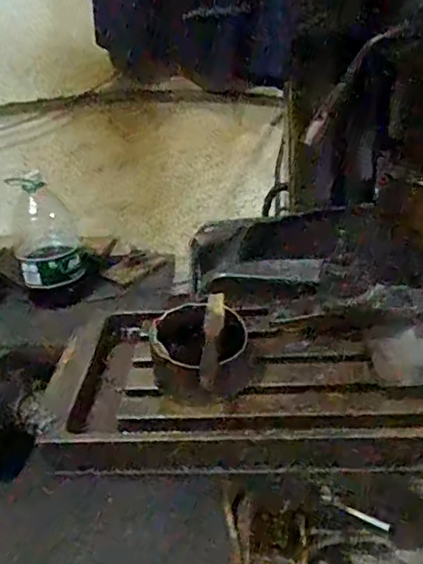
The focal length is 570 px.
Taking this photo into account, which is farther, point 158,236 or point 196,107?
point 158,236

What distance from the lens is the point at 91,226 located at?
79.43 inches

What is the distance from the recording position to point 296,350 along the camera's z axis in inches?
26.08

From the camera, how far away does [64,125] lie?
77.49 inches

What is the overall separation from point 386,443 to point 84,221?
5.161ft

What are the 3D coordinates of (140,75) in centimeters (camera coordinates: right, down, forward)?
(-20.6, -59.7, 164.0)

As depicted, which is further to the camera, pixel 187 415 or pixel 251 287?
pixel 251 287

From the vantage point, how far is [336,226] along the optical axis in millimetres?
923

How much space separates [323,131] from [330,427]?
324mm

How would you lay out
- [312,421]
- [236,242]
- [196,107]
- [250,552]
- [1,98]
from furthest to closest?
[1,98] > [196,107] > [236,242] > [250,552] > [312,421]

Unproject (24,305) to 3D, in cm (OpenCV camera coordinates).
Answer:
(-55.9, 7.1, 169.5)

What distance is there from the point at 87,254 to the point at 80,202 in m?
0.535

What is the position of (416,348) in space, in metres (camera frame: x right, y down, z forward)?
(0.225, 0.073, 0.627)

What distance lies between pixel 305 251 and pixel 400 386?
15.09 inches

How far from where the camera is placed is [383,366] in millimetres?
613

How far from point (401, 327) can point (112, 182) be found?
1518 mm

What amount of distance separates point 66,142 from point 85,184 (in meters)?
0.162

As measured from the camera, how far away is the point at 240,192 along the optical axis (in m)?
1.852

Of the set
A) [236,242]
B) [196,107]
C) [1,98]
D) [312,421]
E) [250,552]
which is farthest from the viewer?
[1,98]

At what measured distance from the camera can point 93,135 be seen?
1.959m

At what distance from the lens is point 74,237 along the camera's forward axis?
165.3 centimetres

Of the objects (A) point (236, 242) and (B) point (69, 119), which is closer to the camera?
(A) point (236, 242)

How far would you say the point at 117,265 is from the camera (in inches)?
69.12
